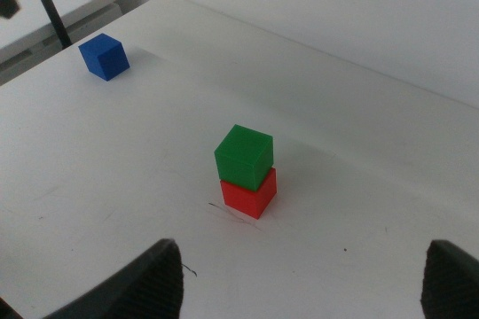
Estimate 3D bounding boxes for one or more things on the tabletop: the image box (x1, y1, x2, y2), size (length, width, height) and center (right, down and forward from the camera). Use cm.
- red cube: [221, 167, 277, 219], [6.8, 3.5, 5.0], [1.6, 5.0, 50.7] cm

